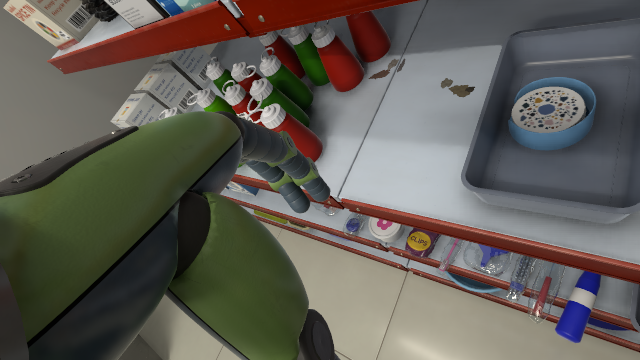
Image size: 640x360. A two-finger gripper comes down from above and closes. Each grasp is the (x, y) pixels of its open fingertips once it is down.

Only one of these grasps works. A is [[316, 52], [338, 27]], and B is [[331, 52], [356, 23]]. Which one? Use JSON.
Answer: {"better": "A", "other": "slips"}

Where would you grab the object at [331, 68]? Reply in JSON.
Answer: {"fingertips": [[313, 53], [340, 26]]}

